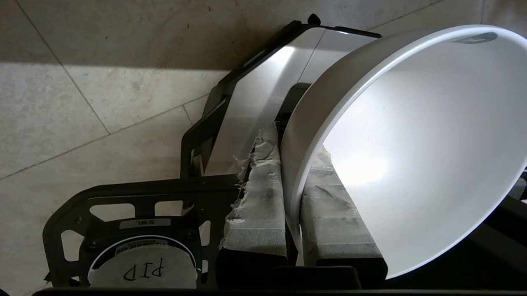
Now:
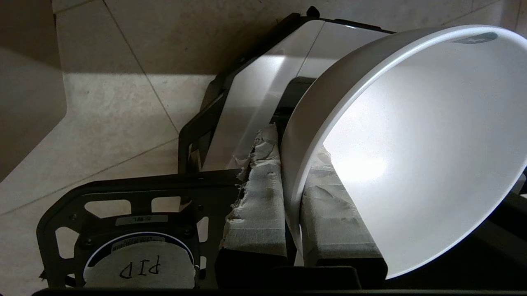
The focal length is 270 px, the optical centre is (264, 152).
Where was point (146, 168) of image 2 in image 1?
[74, 168]
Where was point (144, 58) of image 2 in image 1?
[58, 47]
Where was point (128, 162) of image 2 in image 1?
[52, 161]
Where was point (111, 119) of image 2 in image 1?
[27, 113]
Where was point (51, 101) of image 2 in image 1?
out of view
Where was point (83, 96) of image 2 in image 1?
out of view
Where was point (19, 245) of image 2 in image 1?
out of view
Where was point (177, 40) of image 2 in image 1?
[95, 28]
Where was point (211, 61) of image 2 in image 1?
[138, 52]
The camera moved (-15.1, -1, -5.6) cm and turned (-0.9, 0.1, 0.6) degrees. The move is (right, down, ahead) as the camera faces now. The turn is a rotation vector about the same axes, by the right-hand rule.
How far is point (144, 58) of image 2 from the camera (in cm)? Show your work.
Same point in image 1: (58, 47)
Lens distortion: small
Without the rotation = (58, 47) rotated by (0.9, -0.1, -0.6) degrees = (55, 44)
Parallax in x = 55 − 144 = -89 px
Pixels from centre = 55 − 264 = -209 px
Depth = (focal length × move right − pixels from centre × move ahead) ÷ parallax = (270 × (-15.1) − (-209) × (-5.6)) ÷ (-89) = (-4077 − 1170.4) ÷ (-89) = -5247.4 ÷ (-89) = 59.0 cm
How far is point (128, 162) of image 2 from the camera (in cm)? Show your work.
Same point in image 1: (52, 161)
Lens distortion: small
Without the rotation = (52, 161) rotated by (0.9, -0.1, -0.6) degrees = (51, 159)
Parallax in x = 51 − 128 = -77 px
Pixels from centre = 51 − 264 = -213 px
Depth = (focal length × move right − pixels from centre × move ahead) ÷ parallax = (270 × (-15.1) − (-213) × (-5.6)) ÷ (-77) = (-4077 − 1192.8) ÷ (-77) = -5269.8 ÷ (-77) = 68.4 cm
